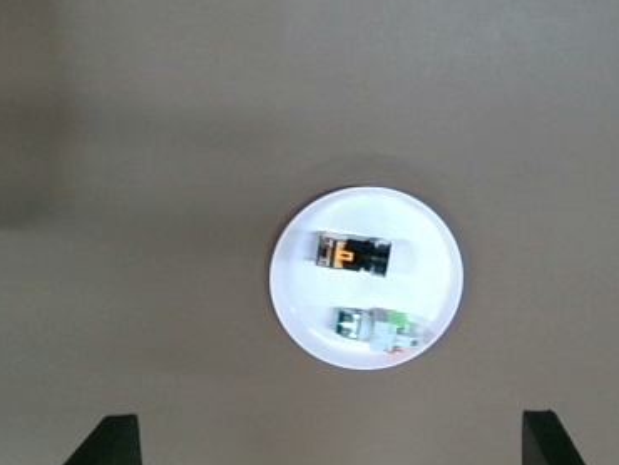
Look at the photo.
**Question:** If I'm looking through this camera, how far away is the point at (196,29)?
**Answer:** about 58 centimeters

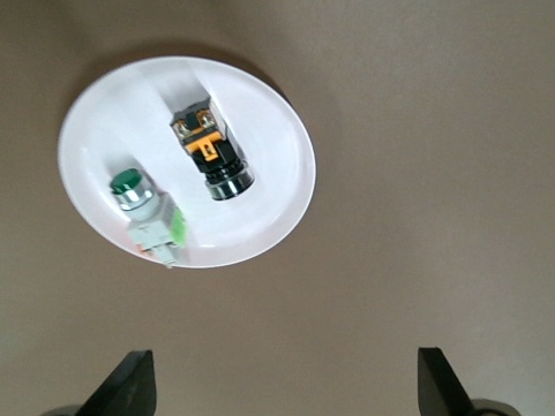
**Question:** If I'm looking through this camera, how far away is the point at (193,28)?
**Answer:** about 29 centimeters

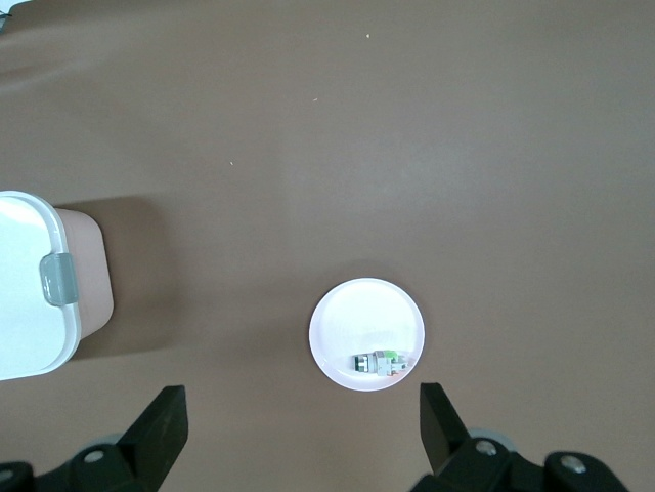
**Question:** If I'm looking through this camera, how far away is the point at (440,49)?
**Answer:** about 61 centimeters

